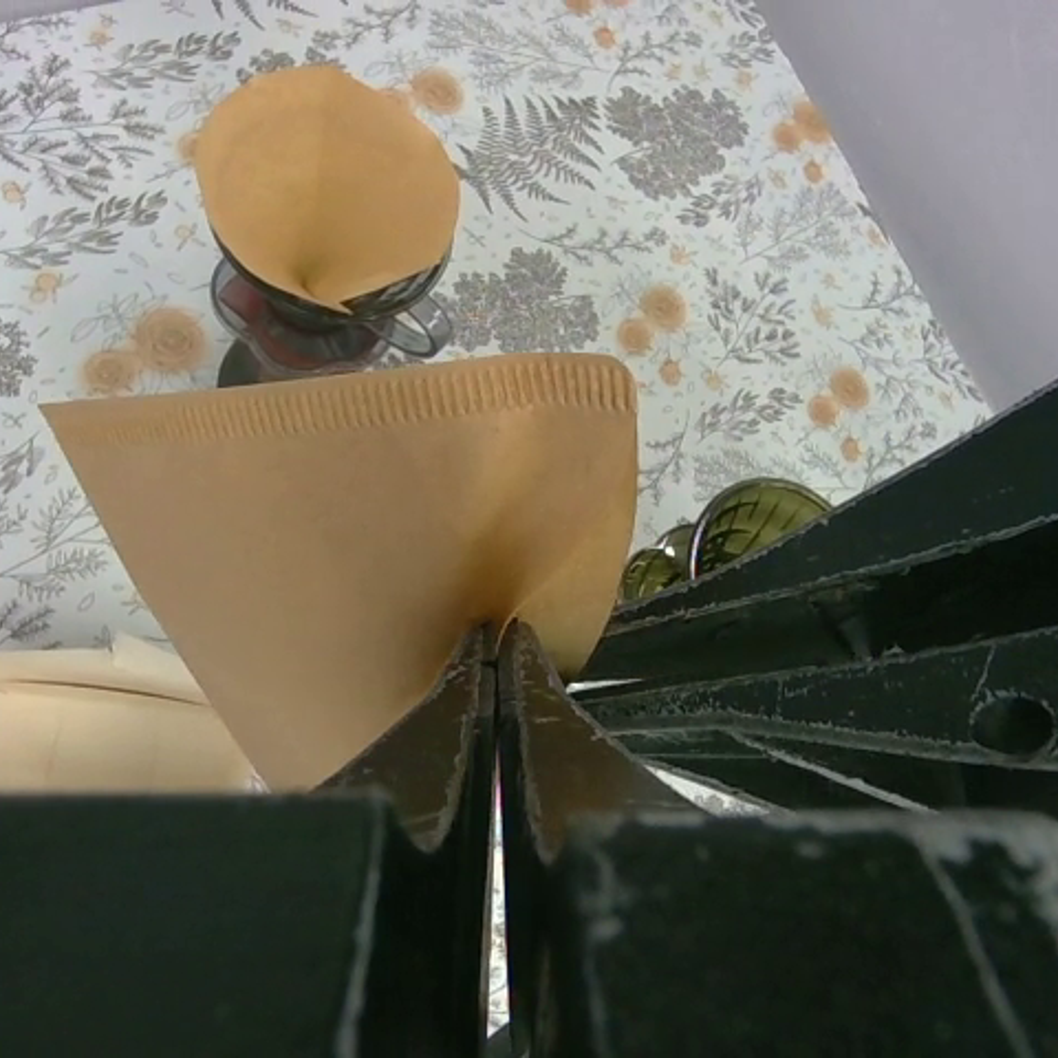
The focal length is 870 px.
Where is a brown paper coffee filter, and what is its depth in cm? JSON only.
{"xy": [331, 192], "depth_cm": 40.2}
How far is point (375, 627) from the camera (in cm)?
16.0
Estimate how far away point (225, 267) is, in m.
0.413
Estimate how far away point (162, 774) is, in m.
0.481
